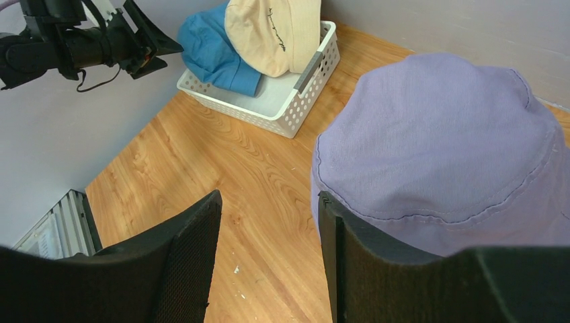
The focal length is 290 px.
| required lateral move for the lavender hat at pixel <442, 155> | Right. |
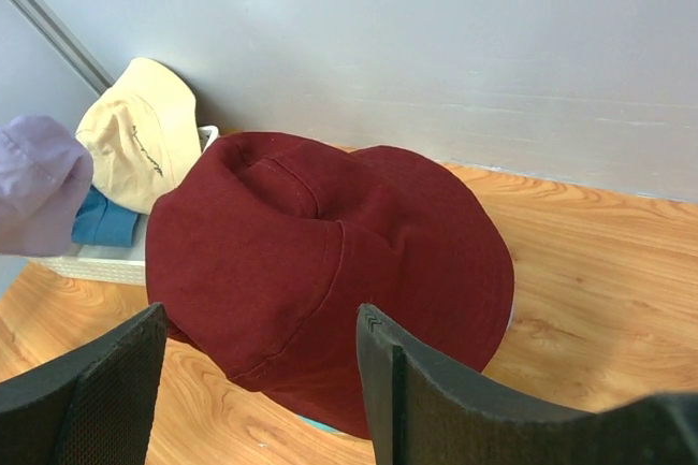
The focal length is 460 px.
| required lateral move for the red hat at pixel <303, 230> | Right. |
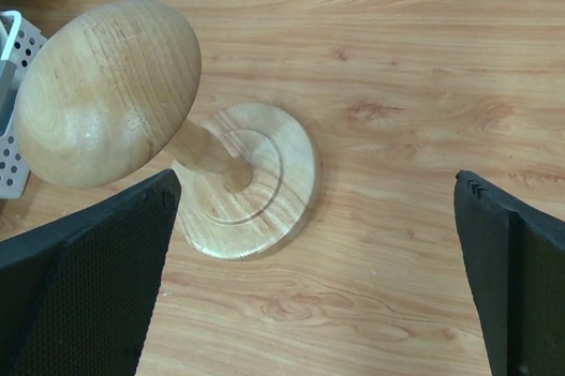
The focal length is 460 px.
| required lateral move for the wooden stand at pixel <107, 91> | Left. |
